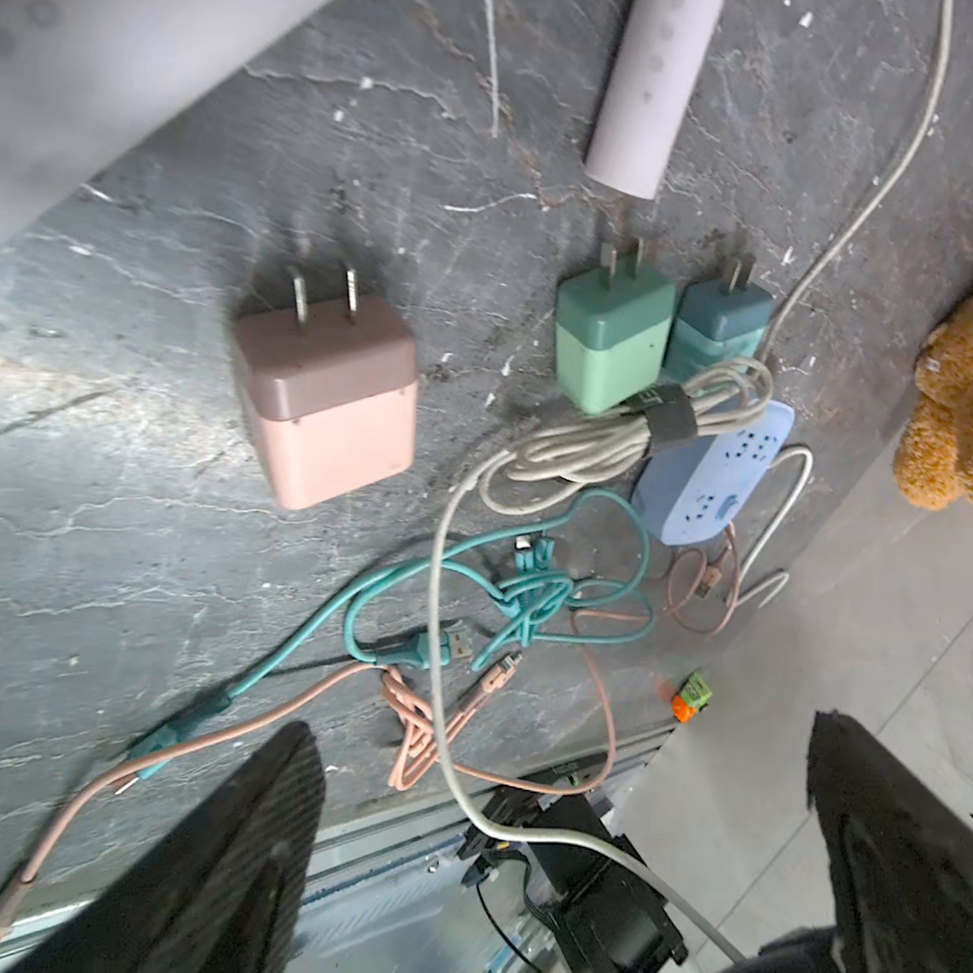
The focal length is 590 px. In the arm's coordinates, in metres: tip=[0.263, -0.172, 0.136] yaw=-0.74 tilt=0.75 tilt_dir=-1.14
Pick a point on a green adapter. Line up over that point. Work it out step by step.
Green adapter: pixel (607, 331)
Going straight down, the gripper lands at: (320, 428)
Offset right in the picture ≈ 0.099 m
Offset up in the picture ≈ -0.015 m, ignoring height (the point only appears above the landing spot because of the viewpoint)
Picture right, in the arm's axes = (cos(yaw), sin(yaw)) = (cos(-0.74), sin(-0.74)) = (0.738, -0.674)
Picture up, in the arm's axes = (-sin(yaw), cos(yaw)) = (0.674, 0.738)
Move = offset right × picture right + offset up × picture up = 0.099 × (0.738, -0.674) + (-0.015) × (0.674, 0.738) = (0.063, -0.078) m
Goal = tip + move = (0.263, -0.172) + (0.063, -0.078) = (0.326, -0.250) m
Length of the move = √(0.063² + (-0.078)²) = 0.100 m
Already lined up (within 0.02 m)? 0.100 ≥ 0.02, so no
